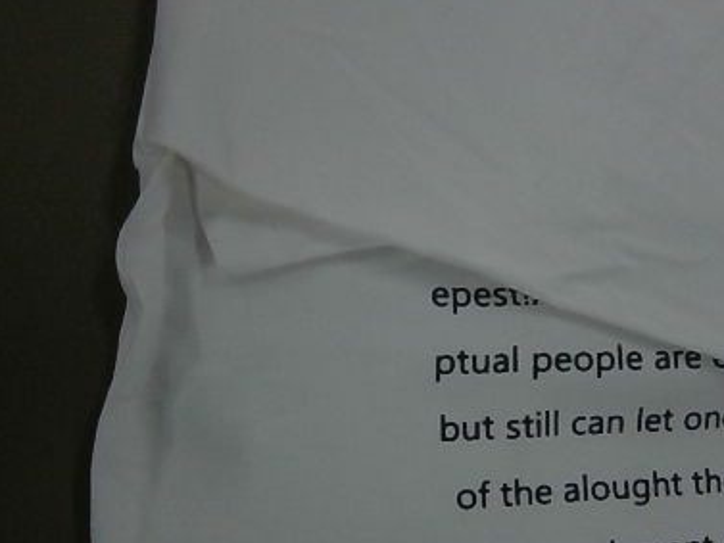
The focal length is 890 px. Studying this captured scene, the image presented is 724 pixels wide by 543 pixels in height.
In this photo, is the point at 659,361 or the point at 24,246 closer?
the point at 24,246

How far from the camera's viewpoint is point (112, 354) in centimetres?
27.9

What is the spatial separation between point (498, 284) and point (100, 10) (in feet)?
0.507

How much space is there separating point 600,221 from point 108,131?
0.164 m

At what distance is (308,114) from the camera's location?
0.300 meters

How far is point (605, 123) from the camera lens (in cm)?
31.4

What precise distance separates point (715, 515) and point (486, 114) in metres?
0.160

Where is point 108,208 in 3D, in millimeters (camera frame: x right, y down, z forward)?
(-78, -19, 287)

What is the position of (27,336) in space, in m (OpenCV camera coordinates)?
(-0.100, 0.020, 0.276)

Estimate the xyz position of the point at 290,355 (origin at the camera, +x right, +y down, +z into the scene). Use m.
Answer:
(-0.023, 0.027, 0.285)

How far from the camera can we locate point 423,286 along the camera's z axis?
0.970 ft

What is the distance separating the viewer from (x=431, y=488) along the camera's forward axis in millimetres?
284

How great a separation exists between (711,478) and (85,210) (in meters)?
0.226

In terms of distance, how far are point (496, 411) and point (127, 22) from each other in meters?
0.173

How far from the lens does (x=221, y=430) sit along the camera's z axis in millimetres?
278

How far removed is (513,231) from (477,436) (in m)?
0.070

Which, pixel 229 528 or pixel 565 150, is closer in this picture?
pixel 229 528

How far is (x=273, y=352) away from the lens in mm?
285

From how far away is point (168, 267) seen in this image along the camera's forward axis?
0.282 metres

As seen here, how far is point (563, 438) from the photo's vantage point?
0.963 ft
